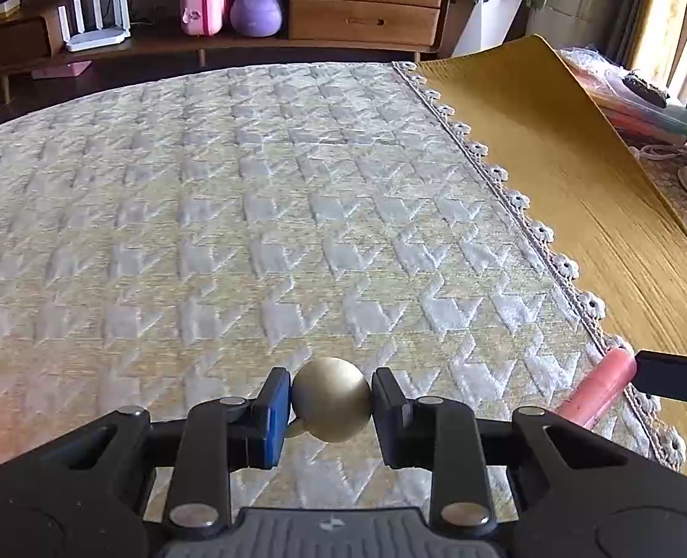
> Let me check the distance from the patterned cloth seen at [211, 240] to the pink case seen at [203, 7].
Best guess: 1.327 meters.
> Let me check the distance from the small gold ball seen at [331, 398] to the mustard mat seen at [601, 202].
Best guess: 0.327 meters.
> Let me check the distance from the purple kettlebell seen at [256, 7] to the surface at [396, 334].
Best guess: 1.385 meters.
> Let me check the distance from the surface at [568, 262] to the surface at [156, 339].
Best guess: 0.258 meters.
